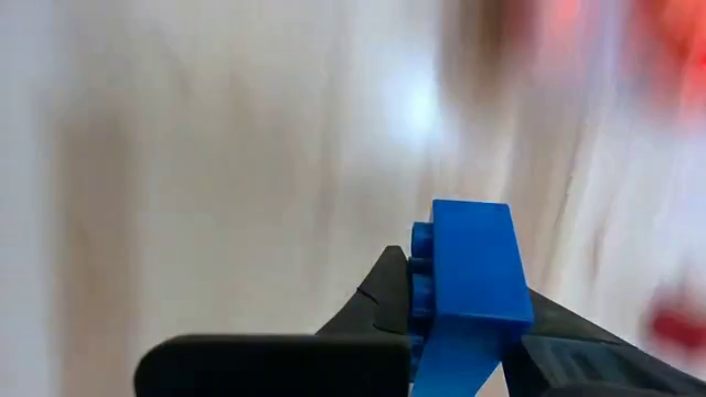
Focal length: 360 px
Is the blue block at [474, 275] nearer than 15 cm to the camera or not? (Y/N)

Y.

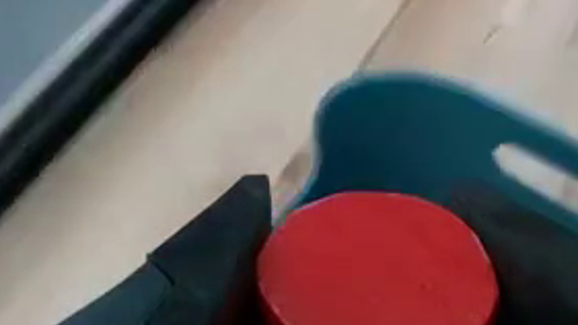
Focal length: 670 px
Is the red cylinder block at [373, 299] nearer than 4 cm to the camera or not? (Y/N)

N.

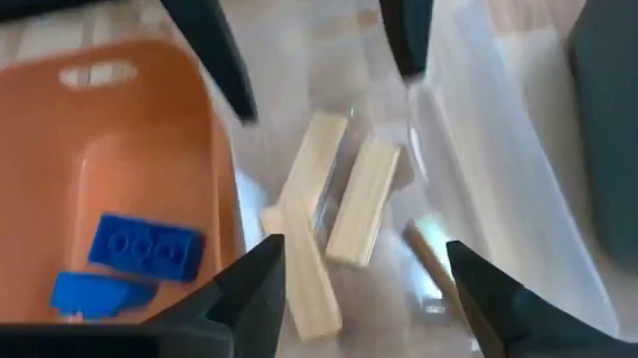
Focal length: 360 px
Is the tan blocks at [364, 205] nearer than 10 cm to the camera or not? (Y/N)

N.

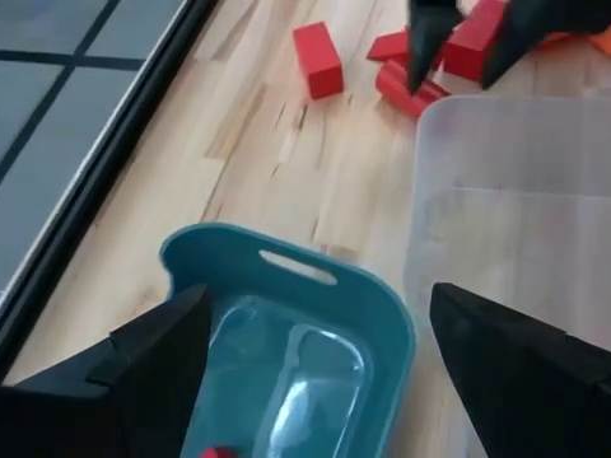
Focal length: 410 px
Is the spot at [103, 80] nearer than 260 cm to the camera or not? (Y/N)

Y.

